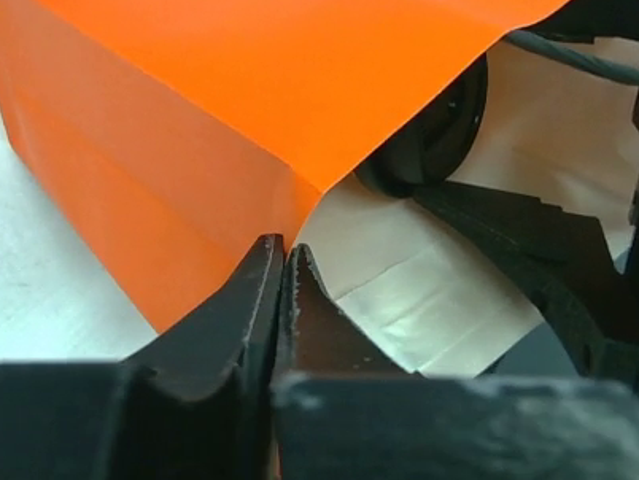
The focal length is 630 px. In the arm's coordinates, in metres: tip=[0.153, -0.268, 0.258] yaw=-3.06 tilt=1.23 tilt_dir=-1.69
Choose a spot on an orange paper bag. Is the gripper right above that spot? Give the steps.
Orange paper bag: at (197, 65)
Spot straight below the gripper: (91, 319)
Gap right in the image ≈ -0.020 m, ignoring height (the point only appears right of the landing spot because of the viewpoint)
Gap up in the image ≈ 0.049 m
Image right, in the arm's axes = (cos(yaw), sin(yaw)) = (cos(-3.06), sin(-3.06)) = (-0.997, -0.082)
Image up, in the arm's axes = (-sin(yaw), cos(yaw)) = (0.082, -0.997)
Move = gap right × image right + gap up × image up = -0.020 × (-0.997, -0.082) + 0.049 × (0.082, -0.997) = (0.024, -0.047) m
Goal = tip + move = (0.153, -0.268) + (0.024, -0.047) = (0.177, -0.315) m
Length of the move = √(0.024² + (-0.047)²) = 0.053 m
Lined up (within 0.02 m)? 0.053 ≥ 0.02, so no
